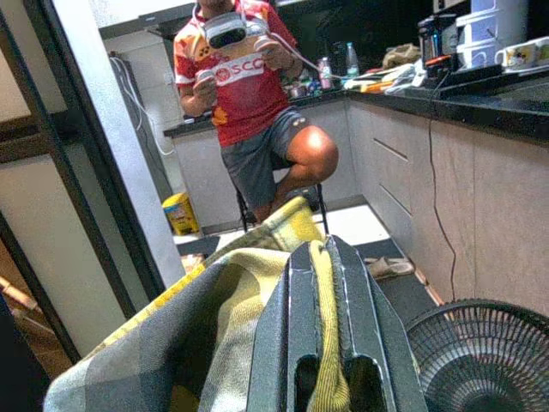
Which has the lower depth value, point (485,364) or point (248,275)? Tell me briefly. point (248,275)
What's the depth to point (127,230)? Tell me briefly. Estimated at 1057 millimetres.
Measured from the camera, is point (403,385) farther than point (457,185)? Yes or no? No.
